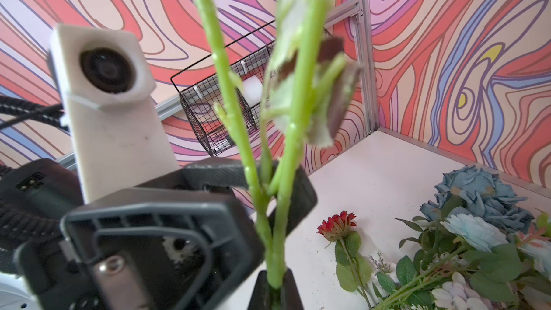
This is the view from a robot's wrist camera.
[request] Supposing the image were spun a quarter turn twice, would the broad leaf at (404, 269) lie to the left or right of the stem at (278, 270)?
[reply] left
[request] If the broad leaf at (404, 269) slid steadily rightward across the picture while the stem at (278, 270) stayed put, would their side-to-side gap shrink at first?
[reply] no
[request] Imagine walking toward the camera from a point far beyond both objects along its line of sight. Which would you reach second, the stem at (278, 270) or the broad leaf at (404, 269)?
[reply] the stem
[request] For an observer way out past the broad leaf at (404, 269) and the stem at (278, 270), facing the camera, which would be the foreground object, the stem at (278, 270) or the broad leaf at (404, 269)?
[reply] the broad leaf
